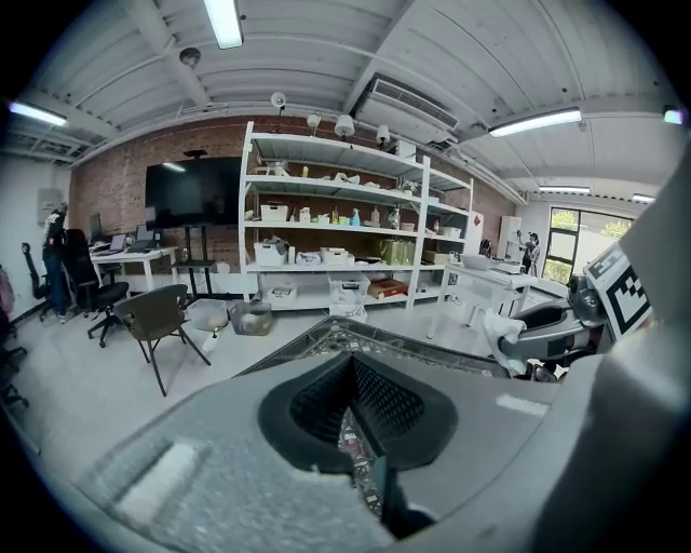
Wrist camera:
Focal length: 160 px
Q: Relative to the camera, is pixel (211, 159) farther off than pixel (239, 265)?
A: no
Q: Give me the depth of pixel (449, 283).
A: Roughly 2.46 m.
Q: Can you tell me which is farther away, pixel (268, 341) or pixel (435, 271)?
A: Pixel (435, 271) is the more distant one.
